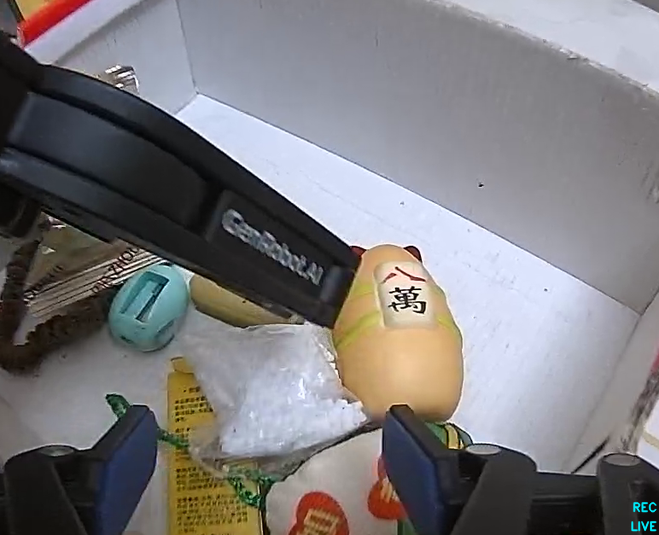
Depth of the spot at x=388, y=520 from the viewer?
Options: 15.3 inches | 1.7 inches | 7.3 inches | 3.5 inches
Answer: 7.3 inches
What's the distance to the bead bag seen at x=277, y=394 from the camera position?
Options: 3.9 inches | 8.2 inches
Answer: 8.2 inches
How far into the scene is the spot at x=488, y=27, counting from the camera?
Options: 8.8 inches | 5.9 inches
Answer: 8.8 inches
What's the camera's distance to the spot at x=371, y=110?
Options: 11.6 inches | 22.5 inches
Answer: 11.6 inches
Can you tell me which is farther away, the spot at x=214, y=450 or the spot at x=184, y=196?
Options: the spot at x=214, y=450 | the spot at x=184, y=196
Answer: the spot at x=214, y=450
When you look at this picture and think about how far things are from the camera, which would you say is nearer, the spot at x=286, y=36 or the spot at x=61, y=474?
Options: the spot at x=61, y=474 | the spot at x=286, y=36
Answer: the spot at x=61, y=474
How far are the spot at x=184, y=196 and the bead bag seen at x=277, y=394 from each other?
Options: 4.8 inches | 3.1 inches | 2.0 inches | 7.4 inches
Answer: 4.8 inches
